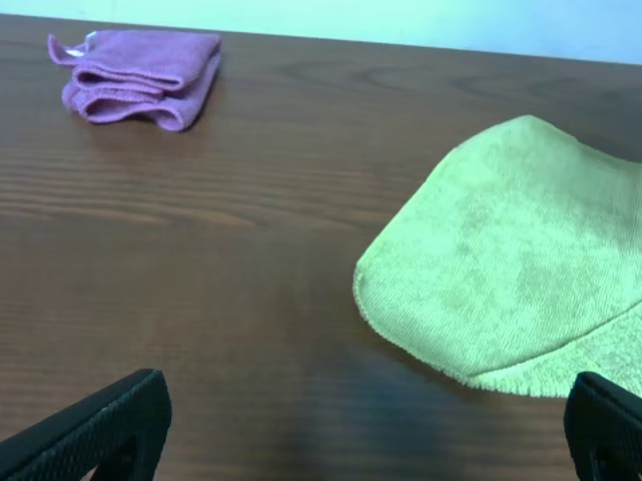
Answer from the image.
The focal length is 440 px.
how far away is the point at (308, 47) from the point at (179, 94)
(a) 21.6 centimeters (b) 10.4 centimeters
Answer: (a)
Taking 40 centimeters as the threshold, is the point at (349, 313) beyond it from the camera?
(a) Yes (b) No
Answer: (b)
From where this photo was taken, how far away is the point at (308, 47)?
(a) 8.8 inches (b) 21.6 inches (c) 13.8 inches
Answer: (b)
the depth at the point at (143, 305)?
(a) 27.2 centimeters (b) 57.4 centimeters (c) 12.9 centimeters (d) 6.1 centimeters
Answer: (a)
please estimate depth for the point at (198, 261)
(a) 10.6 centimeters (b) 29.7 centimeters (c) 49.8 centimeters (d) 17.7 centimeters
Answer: (b)
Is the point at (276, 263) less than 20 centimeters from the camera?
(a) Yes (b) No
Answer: (b)
